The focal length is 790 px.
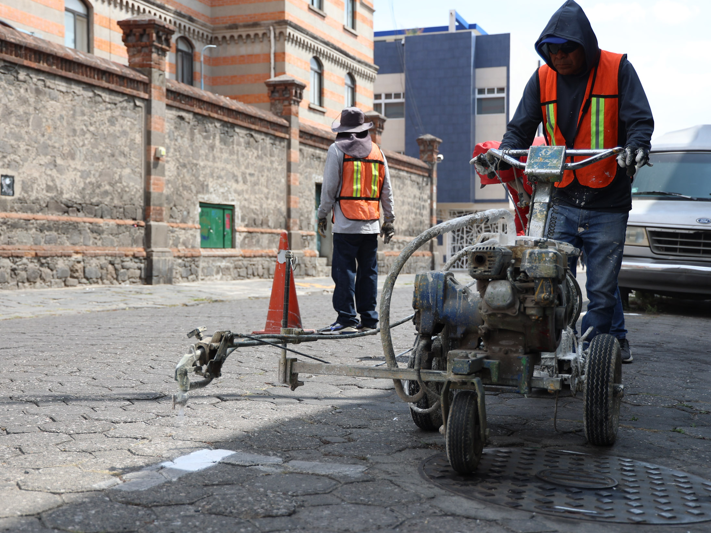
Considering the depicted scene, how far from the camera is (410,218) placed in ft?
94.9

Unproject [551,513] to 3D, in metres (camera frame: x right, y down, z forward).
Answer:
(0.65, 0.82, 2.61)

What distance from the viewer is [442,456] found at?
10.8 feet

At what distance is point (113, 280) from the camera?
15.2 m

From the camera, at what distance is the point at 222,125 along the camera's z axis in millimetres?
18753

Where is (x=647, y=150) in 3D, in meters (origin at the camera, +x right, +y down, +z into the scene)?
(1.48, -0.59, 4.02)

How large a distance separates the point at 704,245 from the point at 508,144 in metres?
6.03

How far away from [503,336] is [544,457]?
21.4 inches

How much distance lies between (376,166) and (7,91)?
8.55 m

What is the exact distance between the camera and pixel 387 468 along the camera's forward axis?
3113 millimetres

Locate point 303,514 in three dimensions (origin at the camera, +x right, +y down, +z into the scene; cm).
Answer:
(-17, 81, 256)

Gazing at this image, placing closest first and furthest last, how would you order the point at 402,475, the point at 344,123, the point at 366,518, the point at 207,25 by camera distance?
the point at 366,518 → the point at 402,475 → the point at 344,123 → the point at 207,25

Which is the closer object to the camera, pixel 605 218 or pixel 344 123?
pixel 605 218

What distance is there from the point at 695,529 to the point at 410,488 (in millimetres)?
953

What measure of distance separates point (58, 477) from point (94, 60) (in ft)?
43.5

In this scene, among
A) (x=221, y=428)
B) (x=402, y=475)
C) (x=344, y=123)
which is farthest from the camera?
(x=344, y=123)

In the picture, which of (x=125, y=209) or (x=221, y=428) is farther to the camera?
(x=125, y=209)

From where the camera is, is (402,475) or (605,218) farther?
(605,218)

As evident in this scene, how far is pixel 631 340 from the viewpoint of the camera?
299 inches

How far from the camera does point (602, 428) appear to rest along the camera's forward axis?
338cm

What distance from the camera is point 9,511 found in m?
2.54

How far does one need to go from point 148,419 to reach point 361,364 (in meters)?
2.13

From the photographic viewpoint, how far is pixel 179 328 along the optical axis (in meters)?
8.34
